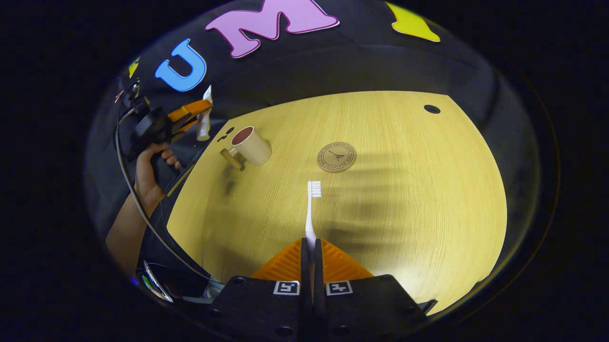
Width of the round coaster at (x=337, y=156) greater than 5 inches?
[A] Yes [B] No
=> [B] No
how far away is the round coaster at (x=337, y=156) from the camera in this shot
[A] 21.5 inches [B] 33.6 inches [C] 52.5 inches [D] 13.8 inches
=> [D] 13.8 inches
